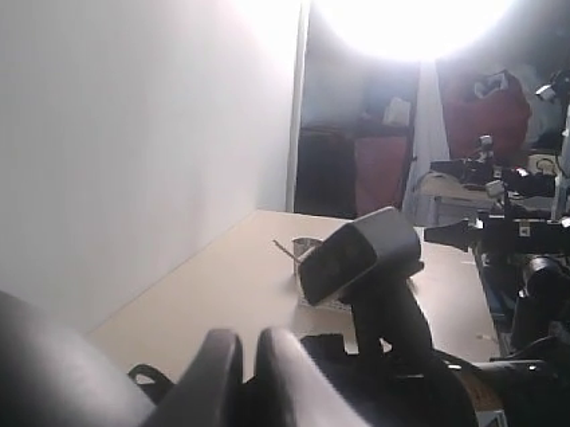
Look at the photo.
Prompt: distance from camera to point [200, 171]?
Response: 1.22 m

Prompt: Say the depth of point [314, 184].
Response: 2.96 m

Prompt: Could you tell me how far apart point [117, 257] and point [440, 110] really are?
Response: 2.31 m

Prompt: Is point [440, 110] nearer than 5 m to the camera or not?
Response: yes

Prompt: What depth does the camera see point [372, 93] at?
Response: 2.91 m

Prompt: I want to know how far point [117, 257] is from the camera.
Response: 0.96 m

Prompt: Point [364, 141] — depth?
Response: 2.96 m

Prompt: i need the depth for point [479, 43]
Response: 3.01 m

